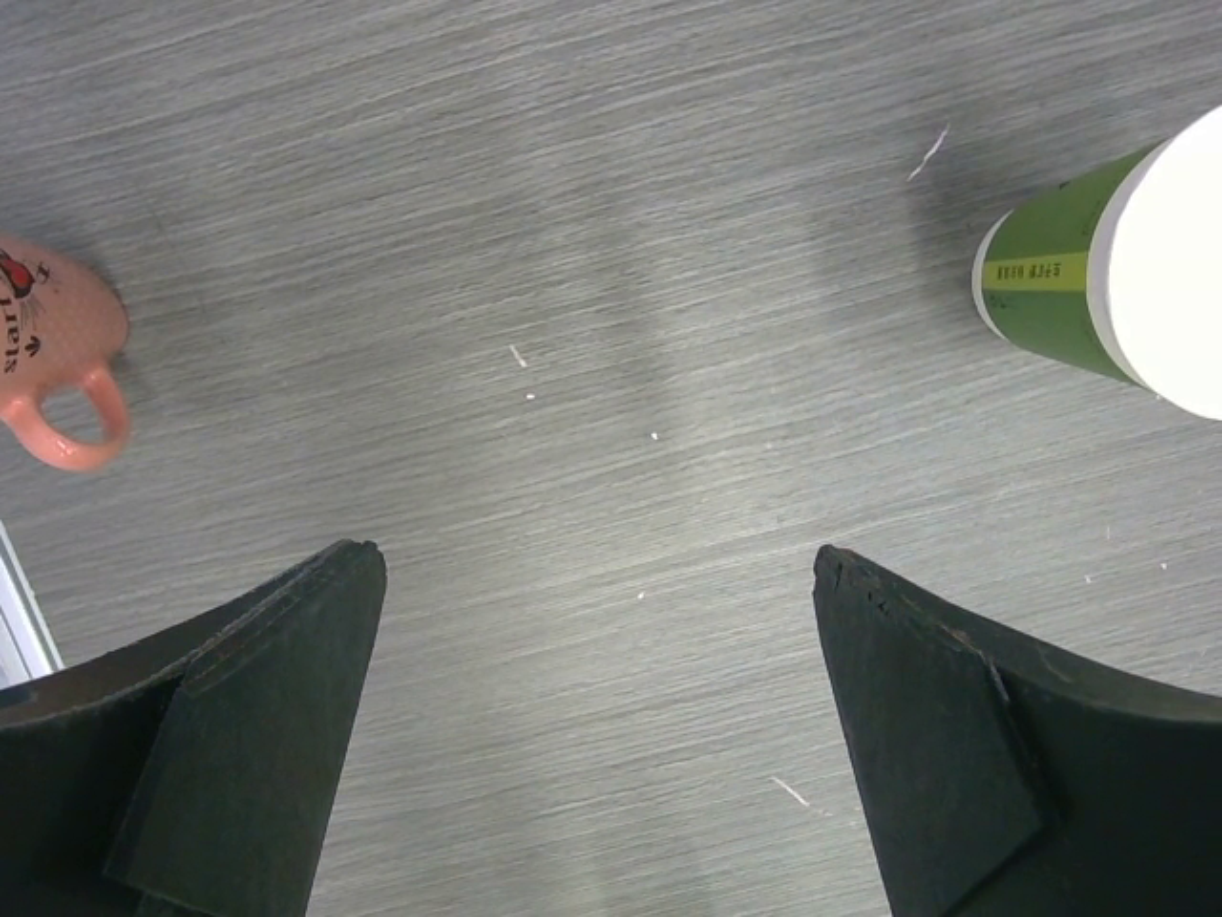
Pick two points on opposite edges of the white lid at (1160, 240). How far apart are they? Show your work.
Real size ≈ 6.6 cm
Edge pixels: (1160, 148), (1160, 394)
Size in pixels = 394 - 148 = 246 px
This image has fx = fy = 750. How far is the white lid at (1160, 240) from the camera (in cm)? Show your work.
Distance from the camera = focal length · real size / size in pixels = 750 · 6.6 / 246 = 20.1 cm
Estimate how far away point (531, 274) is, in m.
0.31
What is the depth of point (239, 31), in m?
0.29
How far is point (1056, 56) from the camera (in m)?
0.29
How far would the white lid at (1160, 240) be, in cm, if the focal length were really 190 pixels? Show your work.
Distance from the camera = focal length · real size / size in pixels = 190 · 6.6 / 246 = 5.1 cm
